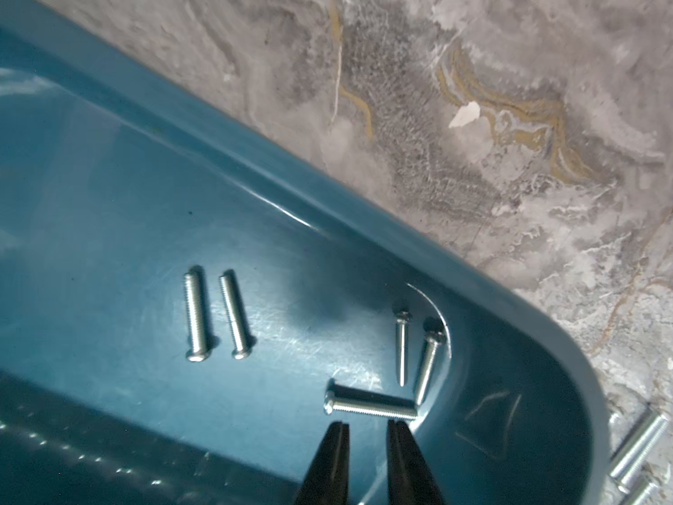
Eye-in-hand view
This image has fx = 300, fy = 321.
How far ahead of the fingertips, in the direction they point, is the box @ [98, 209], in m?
0.04

